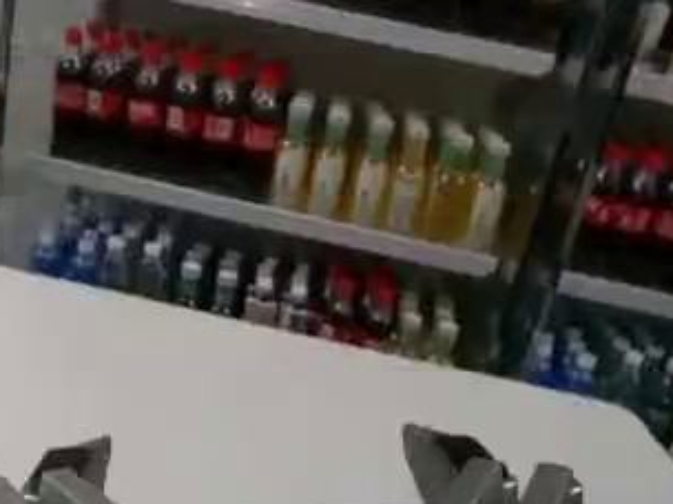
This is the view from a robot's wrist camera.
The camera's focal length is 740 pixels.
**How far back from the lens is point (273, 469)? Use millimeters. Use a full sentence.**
The camera is separated from point (273, 469) by 440 millimeters.

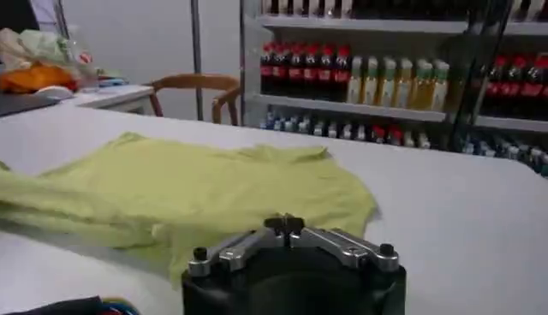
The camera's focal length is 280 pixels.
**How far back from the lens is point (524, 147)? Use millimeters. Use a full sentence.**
The camera is separated from point (524, 147) by 1241 millimeters.

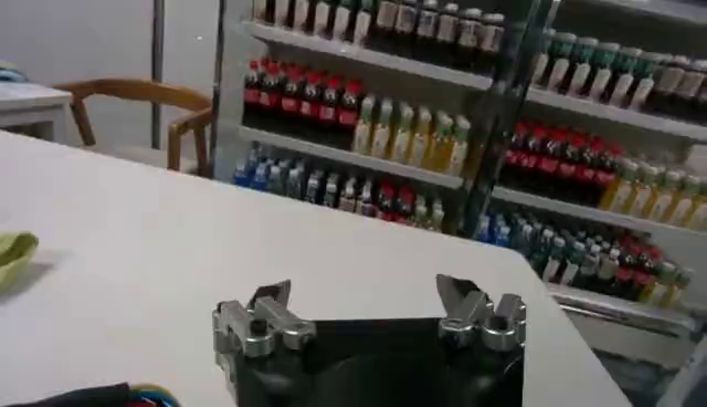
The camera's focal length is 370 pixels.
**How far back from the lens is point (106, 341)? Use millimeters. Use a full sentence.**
The camera is separated from point (106, 341) by 306 millimeters.

